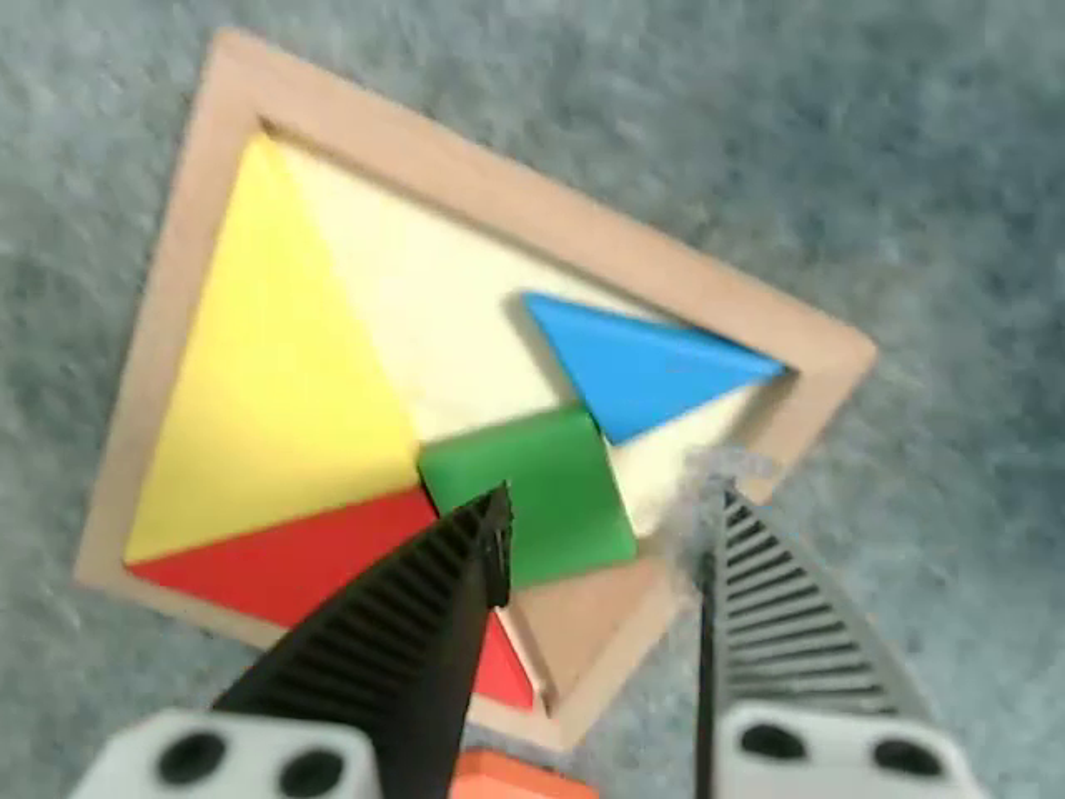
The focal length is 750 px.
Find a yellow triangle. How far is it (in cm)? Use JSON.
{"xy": [287, 425], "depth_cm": 14.3}
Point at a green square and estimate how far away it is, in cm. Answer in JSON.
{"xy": [571, 523], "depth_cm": 15.1}
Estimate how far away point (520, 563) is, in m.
0.16
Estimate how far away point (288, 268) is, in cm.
12.9
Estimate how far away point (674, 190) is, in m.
0.13
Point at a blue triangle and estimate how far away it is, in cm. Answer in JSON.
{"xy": [641, 373], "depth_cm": 13.7}
